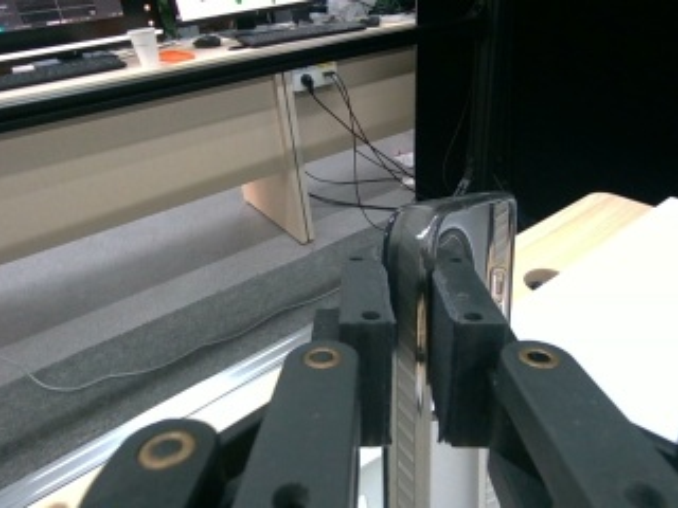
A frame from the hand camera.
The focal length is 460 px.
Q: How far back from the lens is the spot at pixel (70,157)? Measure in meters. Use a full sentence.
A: From the viewpoint of this photo, the spot at pixel (70,157) is 1.332 meters away.
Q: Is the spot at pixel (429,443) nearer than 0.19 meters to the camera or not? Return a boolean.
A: true
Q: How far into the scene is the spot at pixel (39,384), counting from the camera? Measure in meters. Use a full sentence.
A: The distance between the lens and the spot at pixel (39,384) is 1.408 meters.
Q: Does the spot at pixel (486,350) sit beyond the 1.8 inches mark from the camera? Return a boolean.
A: true
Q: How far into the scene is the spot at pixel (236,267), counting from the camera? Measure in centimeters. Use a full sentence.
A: The estimated depth of the spot at pixel (236,267) from the camera is 181.2 centimeters.
